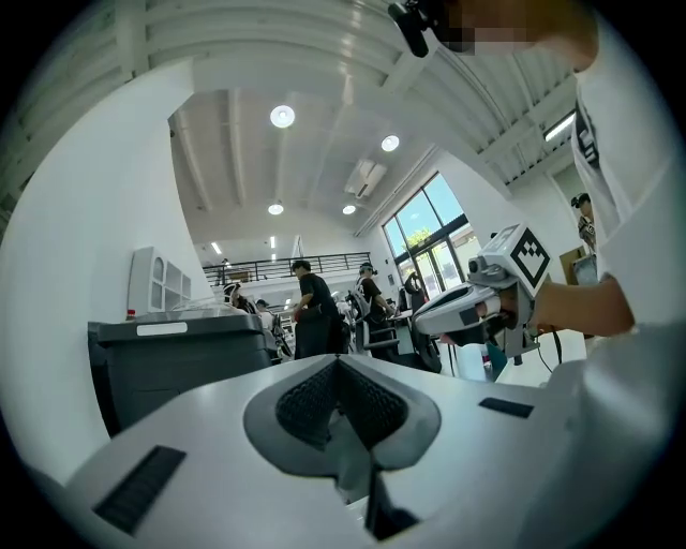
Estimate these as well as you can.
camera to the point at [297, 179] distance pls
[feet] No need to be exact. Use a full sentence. From the viewpoint of this photo, the point at [297, 179] is 16 feet away.
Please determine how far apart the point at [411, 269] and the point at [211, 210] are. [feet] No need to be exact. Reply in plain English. Straight-line distance, the point at [411, 269] to the point at [211, 210]: 25 feet.
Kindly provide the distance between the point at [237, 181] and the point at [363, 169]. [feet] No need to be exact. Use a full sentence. A string stretched from the point at [237, 181] to the point at [363, 169] would measure 13 feet.
